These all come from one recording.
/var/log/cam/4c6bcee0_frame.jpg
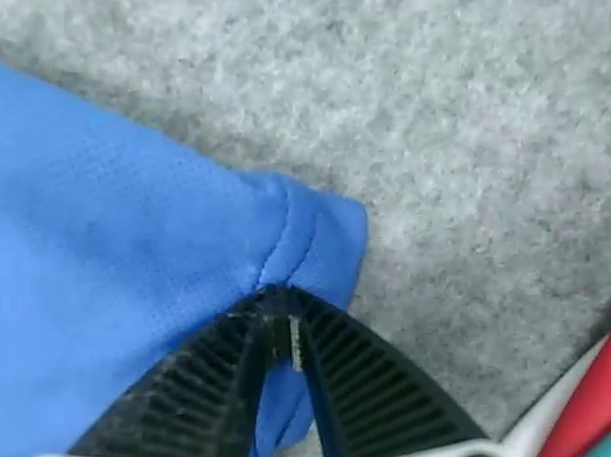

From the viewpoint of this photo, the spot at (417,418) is 87mm away.
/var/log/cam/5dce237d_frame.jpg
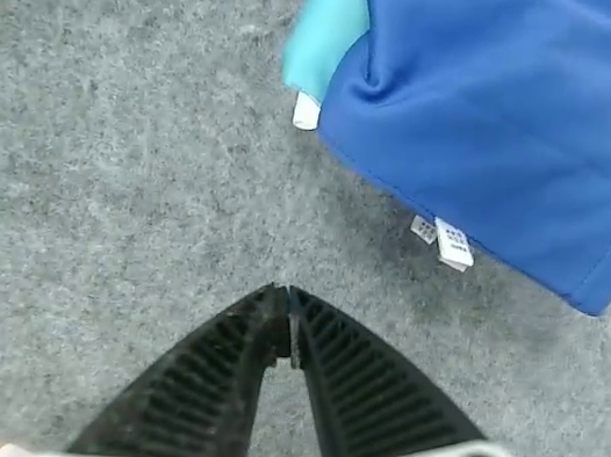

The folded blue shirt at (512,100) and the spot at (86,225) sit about 177mm from each other.
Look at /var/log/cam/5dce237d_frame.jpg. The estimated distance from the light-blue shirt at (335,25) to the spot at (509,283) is 174mm.
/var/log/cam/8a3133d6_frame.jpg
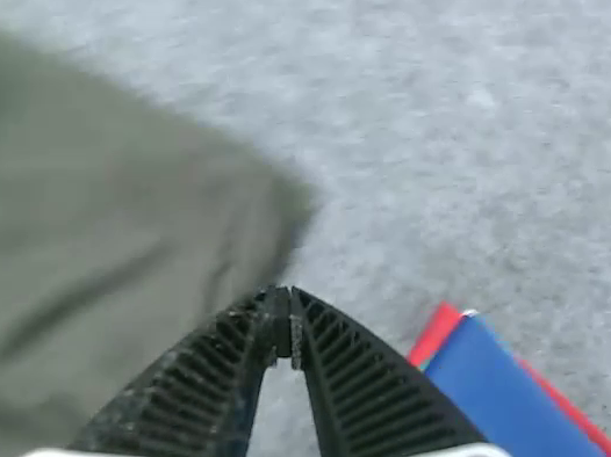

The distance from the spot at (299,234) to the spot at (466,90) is 111mm.
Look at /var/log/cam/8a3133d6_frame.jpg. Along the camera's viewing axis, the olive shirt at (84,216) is 233mm out.
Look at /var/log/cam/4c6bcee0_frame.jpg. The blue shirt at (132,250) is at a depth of 108mm.
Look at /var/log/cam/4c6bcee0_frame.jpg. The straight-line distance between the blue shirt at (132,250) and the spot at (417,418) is 64mm.
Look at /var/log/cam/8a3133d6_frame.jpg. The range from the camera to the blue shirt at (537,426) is 207mm.
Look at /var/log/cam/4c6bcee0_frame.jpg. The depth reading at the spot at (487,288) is 126mm.
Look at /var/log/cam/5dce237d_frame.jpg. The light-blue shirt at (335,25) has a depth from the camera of 202mm.
